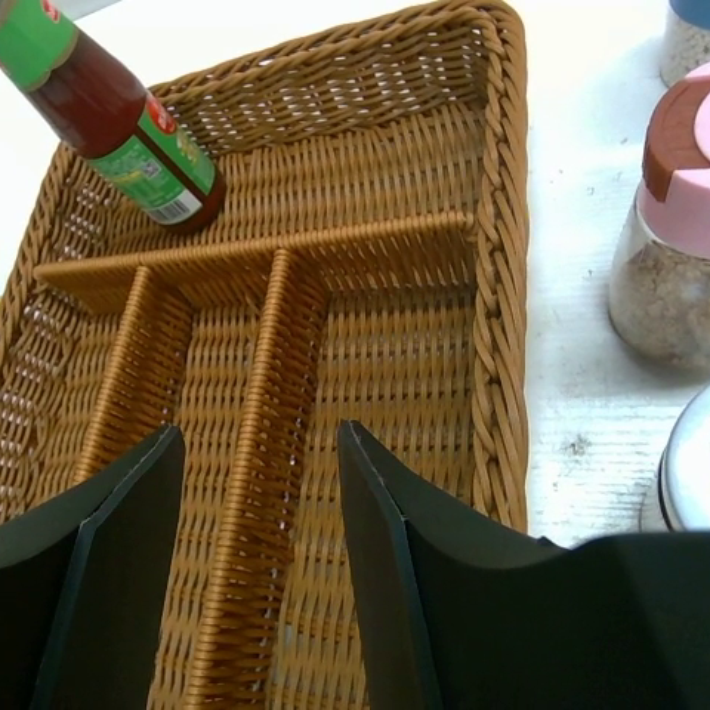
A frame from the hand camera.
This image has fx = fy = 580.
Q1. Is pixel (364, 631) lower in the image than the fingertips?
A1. yes

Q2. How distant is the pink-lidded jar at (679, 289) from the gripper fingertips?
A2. about 5.7in

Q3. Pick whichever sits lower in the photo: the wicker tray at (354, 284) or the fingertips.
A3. the fingertips

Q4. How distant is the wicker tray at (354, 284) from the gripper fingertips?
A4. about 6.2in

